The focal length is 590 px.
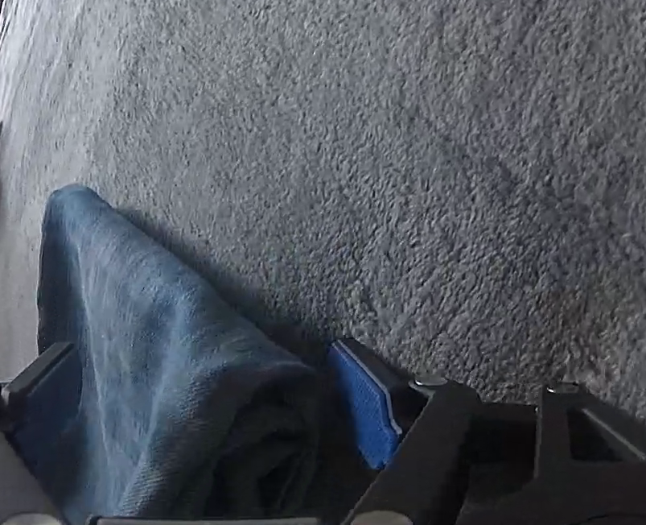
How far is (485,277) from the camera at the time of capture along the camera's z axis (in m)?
0.117

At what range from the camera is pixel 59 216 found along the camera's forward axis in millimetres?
231

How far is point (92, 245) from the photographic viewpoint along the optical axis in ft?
0.666

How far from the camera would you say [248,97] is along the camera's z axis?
0.186 meters

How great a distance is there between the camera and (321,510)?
0.454 feet

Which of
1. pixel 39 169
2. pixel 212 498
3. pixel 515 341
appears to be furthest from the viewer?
pixel 39 169

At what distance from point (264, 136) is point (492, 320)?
96mm

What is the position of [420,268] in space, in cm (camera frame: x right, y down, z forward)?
(2.2, 0.2, 13.1)

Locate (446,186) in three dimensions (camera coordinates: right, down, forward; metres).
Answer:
(0.027, -0.016, 0.126)

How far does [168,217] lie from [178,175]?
0.016 meters

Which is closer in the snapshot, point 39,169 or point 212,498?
point 212,498

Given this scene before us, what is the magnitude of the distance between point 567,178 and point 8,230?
0.434 meters

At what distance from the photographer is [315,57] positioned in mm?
163

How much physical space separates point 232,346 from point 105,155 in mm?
164

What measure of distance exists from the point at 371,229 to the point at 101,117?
0.192 m

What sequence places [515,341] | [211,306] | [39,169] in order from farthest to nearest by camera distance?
1. [39,169]
2. [211,306]
3. [515,341]

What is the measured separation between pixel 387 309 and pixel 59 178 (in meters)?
0.254

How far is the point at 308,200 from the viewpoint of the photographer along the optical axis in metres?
0.162

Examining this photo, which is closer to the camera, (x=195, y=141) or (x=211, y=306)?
(x=211, y=306)

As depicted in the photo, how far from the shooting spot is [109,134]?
0.877 ft

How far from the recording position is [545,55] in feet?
0.354

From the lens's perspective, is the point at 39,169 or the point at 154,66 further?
the point at 39,169

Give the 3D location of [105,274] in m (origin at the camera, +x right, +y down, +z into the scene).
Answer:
(-0.073, 0.005, 0.191)
